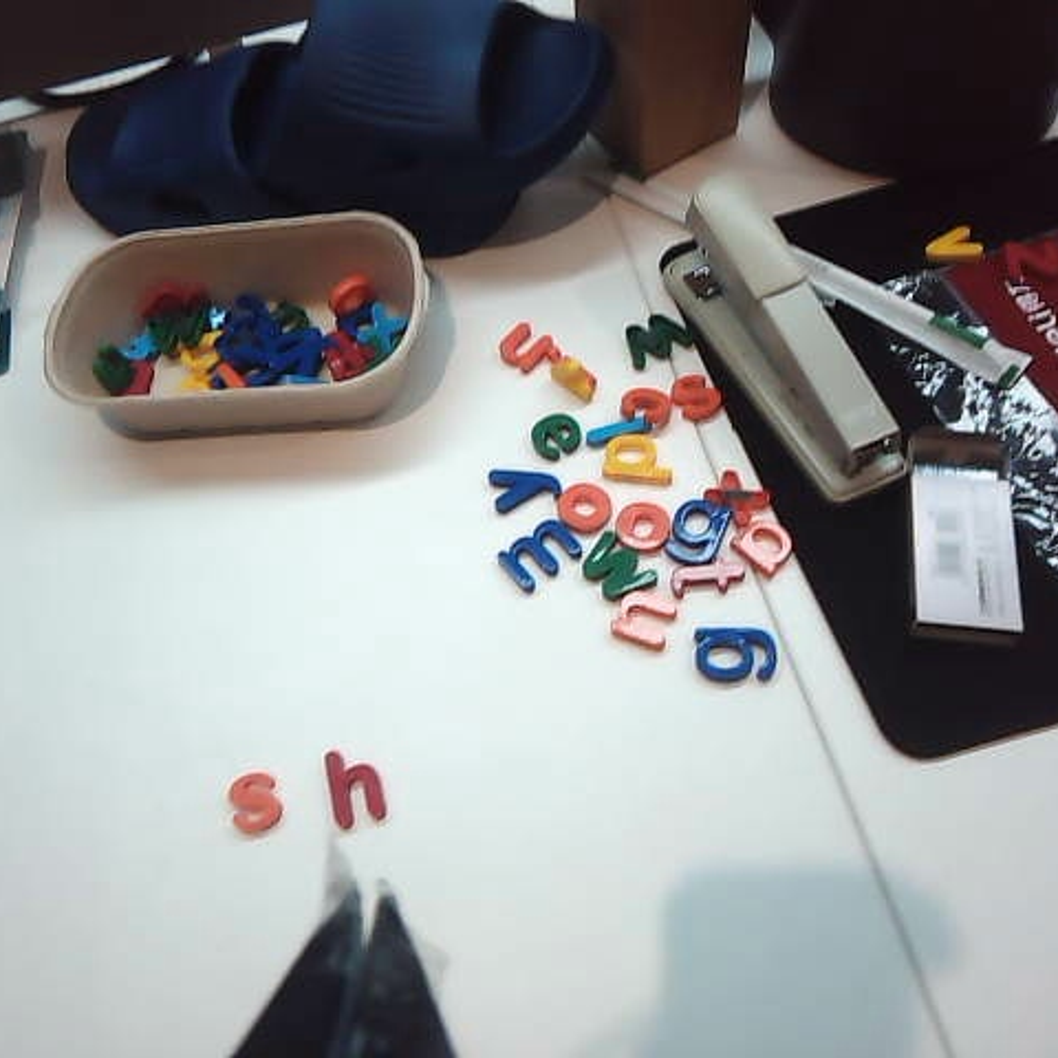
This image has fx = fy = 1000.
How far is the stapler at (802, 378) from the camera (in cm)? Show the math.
Real span ≈ 15.0 cm
Opposite edges: (690, 210), (875, 487)
Span in the image = √((875 − 690)² + (487 − 210)²) = 333 px
Distance from the camera = focal length × real span ÷ span in the image = 1000 × 15.0 ÷ 333 = 45.0 cm
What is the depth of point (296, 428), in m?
0.51
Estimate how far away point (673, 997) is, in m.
0.35
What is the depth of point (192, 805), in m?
0.42
